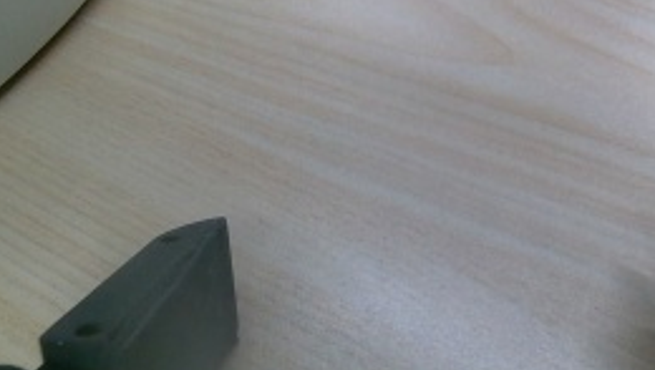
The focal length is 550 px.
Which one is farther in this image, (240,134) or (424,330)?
(240,134)

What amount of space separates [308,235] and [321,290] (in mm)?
15

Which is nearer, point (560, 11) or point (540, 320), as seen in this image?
point (540, 320)

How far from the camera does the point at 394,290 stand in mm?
125

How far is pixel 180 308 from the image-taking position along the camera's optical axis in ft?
0.266

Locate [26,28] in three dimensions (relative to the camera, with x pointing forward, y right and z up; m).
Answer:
(0.184, -0.091, 0.047)

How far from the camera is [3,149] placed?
0.167 metres

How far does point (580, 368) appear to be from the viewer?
10.9 cm

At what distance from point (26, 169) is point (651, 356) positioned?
0.165 meters

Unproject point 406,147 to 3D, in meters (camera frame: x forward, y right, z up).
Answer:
(0.145, 0.021, 0.010)

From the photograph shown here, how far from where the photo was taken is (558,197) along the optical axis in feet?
0.427

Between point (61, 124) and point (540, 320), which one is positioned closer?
point (540, 320)

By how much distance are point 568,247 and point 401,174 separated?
4.5 centimetres

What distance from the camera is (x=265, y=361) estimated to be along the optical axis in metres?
0.122

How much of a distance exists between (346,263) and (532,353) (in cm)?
4.7

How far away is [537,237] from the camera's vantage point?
0.412 feet

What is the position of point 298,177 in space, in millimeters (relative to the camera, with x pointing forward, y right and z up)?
(146, -7, 2)

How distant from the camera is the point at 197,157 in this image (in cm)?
15.4

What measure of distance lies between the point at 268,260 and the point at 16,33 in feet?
0.367

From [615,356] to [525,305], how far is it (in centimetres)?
2.2

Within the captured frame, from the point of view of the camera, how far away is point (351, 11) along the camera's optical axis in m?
0.174
